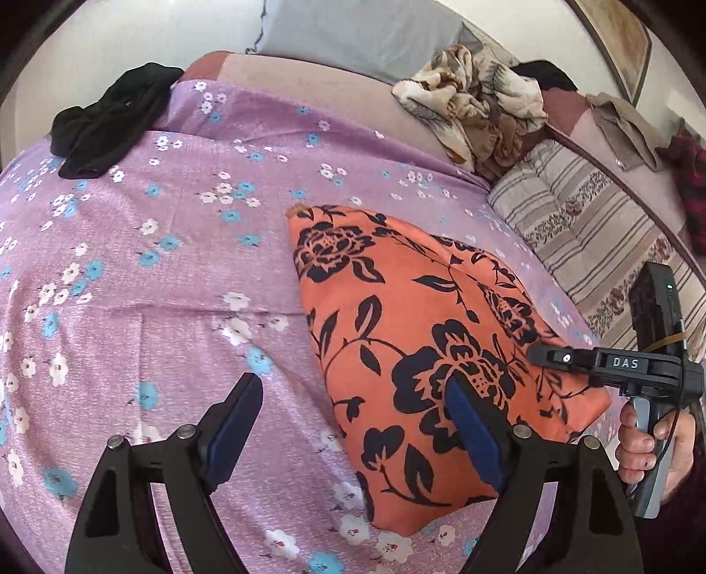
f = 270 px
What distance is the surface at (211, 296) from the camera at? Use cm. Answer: 20
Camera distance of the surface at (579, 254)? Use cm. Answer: 48
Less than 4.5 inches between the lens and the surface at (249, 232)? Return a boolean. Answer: False
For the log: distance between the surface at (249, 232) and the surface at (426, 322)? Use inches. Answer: 9
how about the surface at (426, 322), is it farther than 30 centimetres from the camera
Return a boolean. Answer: False
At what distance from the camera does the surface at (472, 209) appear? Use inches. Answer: 23
